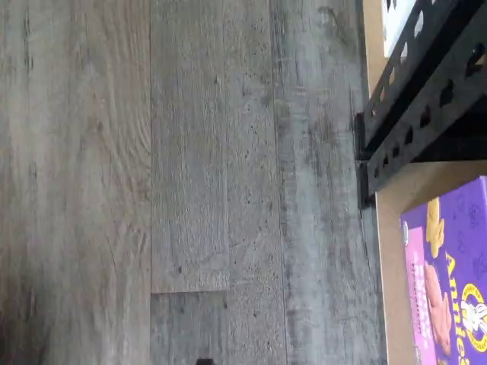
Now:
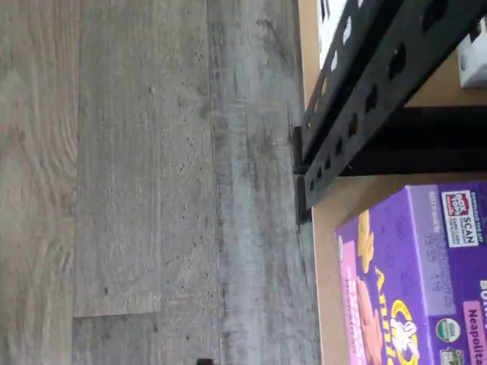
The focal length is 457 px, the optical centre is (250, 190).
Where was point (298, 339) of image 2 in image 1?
[361, 320]
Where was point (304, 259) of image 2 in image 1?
[366, 243]
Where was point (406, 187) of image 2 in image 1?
[481, 177]
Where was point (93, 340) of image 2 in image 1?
[169, 314]
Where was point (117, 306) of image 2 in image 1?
[190, 283]
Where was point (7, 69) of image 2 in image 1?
[85, 64]
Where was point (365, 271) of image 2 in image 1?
[434, 257]
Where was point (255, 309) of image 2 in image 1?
[318, 290]
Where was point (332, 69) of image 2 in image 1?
[402, 59]
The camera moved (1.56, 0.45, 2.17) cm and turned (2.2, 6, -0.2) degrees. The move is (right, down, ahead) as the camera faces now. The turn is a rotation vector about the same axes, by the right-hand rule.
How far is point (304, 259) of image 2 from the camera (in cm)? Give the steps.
In image 1: (366, 243)
Lens distortion: small
With the camera's turn undone = (366, 243) rotated by (-2.2, -6, 0.2) degrees = (316, 260)
Disparity in x = 316 - 304 = 12 px
Pixels from centre = 316 - 250 = 66 px
Depth = (focal length * move right - pixels from centre * move ahead) / disparity = (457 * 1.56 - 66 * 2.17) / 12 = (712.92 - 143.22) / 12 = 569.7 / 12 = 47.5 cm
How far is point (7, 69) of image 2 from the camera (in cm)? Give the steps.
In image 1: (85, 64)
Lens distortion: small
With the camera's turn undone = (85, 64) rotated by (-2.2, -6, 0.2) degrees = (31, 77)
Disparity in x = 31 - 7 = 24 px
Pixels from centre = 31 - 250 = -219 px
Depth = (focal length * move right - pixels from centre * move ahead) / disparity = (457 * 1.56 - (-219) * 2.17) / 24 = (712.92 - (-475.23)) / 24 = 1188.15 / 24 = 49.5 cm
